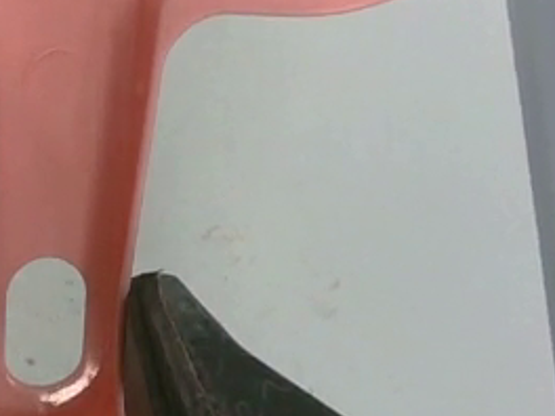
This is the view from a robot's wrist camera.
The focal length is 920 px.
Which of these two is further from the camera: the spot at pixel [474, 148], the spot at pixel [301, 78]? Answer in a sentence.
Between the spot at pixel [474, 148] and the spot at pixel [301, 78], the one lying at greater depth is the spot at pixel [474, 148].
Which is nearest the camera out of the spot at pixel [425, 314] and the spot at pixel [34, 160]? Answer in a sentence.
Depth-wise, of the spot at pixel [425, 314] and the spot at pixel [34, 160], the nearer is the spot at pixel [34, 160].
What's the depth to the spot at pixel [398, 68]? Use m. Round it. Answer in a sentence.
Along the camera's viewing axis, the spot at pixel [398, 68] is 0.57 meters out.
how far apart the spot at pixel [425, 314] and the spot at pixel [34, 160]
Use m. Round it. Answer in a sentence.
The straight-line distance between the spot at pixel [425, 314] and the spot at pixel [34, 160] is 0.52 meters.
Estimate how far from the lens the spot at pixel [499, 255] is. Use m. Round it. Answer in a sentence.
Measured from the camera, the spot at pixel [499, 255] is 0.65 meters away.
